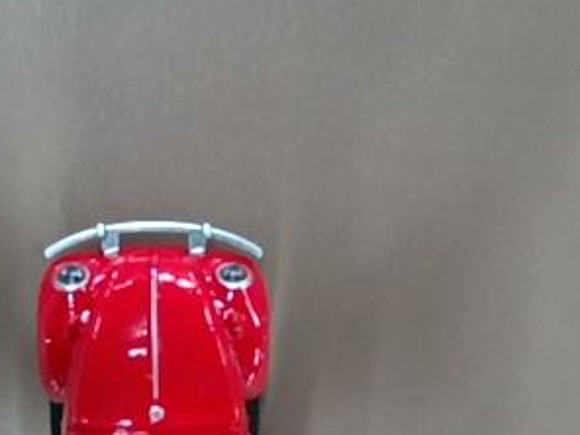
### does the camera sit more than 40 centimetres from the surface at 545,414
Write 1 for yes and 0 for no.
0

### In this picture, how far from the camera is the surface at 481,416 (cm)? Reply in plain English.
Roughly 18.1 centimetres.

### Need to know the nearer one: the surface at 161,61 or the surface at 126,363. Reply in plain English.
The surface at 126,363, I think.

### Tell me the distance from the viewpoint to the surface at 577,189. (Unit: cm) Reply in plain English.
17.9 centimetres from the camera.

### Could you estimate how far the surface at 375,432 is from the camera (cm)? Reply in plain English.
Depth: 17.7 centimetres.

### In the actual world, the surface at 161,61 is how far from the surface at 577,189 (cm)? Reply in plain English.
~9.6 centimetres

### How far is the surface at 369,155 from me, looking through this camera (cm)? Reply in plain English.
I'd estimate 16.9 centimetres.

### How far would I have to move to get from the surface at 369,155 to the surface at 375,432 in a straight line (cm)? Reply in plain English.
Around 6.4 centimetres, point to point.

